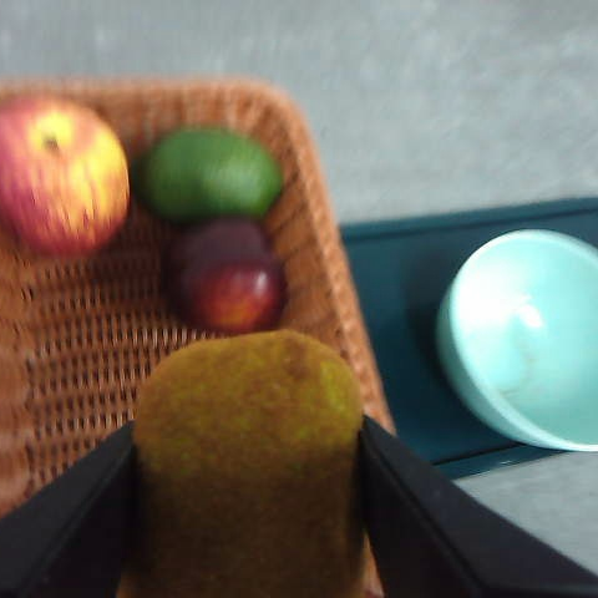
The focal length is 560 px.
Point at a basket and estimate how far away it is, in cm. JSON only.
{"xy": [36, 348], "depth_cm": 28.7}
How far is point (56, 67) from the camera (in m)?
0.369
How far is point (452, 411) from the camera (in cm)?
32.6
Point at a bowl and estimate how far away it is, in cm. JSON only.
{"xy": [537, 320], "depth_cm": 35.8}
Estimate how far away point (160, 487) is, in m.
0.099
